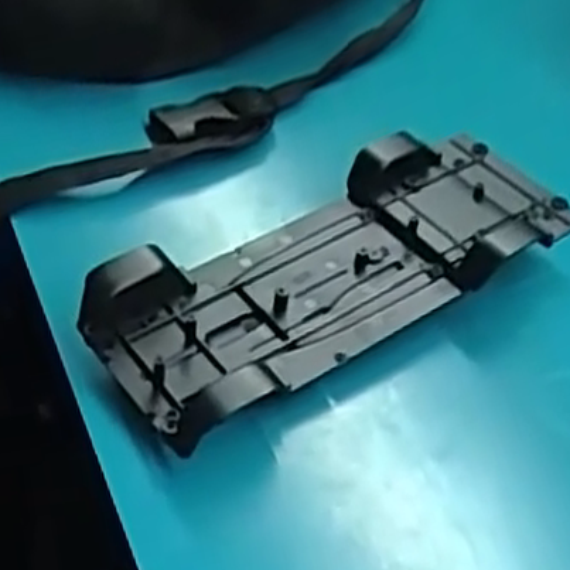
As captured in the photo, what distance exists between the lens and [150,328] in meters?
0.384

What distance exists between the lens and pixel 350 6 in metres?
0.583

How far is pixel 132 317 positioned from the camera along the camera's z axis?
1.247 ft

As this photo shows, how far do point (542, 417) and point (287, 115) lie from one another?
0.684ft

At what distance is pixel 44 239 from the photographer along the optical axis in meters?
0.439

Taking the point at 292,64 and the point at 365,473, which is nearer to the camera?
the point at 365,473

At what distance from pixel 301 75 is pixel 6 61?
150 millimetres

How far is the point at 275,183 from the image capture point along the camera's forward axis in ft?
1.633

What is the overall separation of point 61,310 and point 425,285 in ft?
0.465

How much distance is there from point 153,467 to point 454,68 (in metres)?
0.353

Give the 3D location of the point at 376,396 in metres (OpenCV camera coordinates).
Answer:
(0.034, 0.042, 0.395)

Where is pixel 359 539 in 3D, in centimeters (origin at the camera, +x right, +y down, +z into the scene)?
(2.4, 8.3, 34.1)

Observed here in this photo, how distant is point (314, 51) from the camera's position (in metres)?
0.544

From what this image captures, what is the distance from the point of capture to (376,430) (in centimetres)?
37.7

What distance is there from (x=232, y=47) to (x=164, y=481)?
0.897 feet

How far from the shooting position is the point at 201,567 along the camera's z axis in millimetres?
337

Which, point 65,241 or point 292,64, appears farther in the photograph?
point 292,64

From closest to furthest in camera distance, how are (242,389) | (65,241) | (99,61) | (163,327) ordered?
(242,389) → (163,327) → (65,241) → (99,61)

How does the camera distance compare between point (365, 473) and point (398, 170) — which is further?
point (398, 170)

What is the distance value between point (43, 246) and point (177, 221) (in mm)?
65

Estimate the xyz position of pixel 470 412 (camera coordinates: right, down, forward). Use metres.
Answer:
(0.067, 0.047, 0.386)

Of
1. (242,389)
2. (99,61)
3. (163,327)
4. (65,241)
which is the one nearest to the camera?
(242,389)

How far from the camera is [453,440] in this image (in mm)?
376
